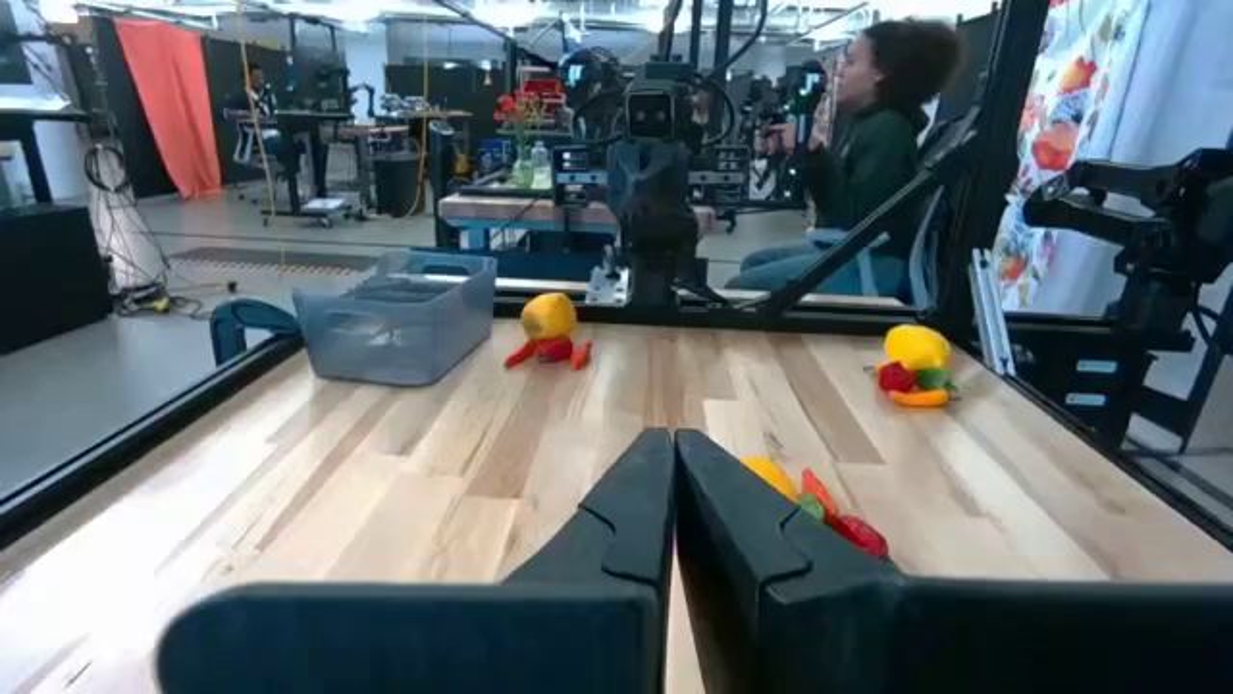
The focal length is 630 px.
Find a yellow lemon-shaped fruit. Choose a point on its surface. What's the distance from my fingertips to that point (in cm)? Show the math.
Where the fingertips would meet: at (678, 461), depth ≈ 11.0 cm
Yellow lemon-shaped fruit: at (918, 347), depth ≈ 61.9 cm
Ahead = object depth − fingertip depth = 61.9 − 11.0 = 50.9 cm
Right of the fingertips ≈ 28.7 cm
Down from the fingertips ≈ -2.3 cm
Straight-line distance = √(ahead² + right² + down²) = √(50.9² + 28.7² + (-2.3)²) = 58.5 cm
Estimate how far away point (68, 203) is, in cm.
316.8
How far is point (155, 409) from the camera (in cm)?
47.8
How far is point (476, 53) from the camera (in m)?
4.728
